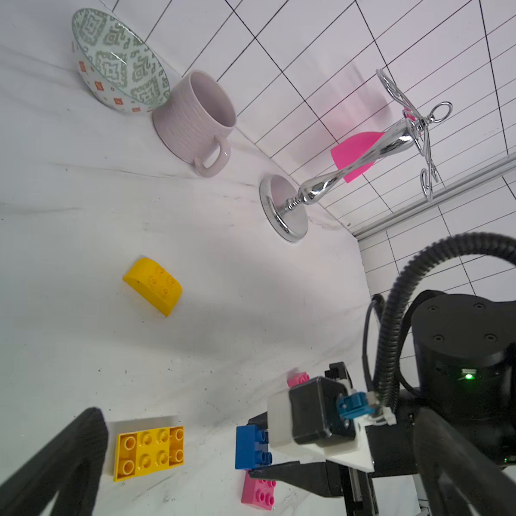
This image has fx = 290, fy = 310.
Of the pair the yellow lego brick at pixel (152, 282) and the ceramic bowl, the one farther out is the ceramic bowl.
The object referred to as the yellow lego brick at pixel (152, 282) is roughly sixty-one millimetres long.
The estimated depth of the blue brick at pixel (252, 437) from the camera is two hundred fifty-nine millimetres.
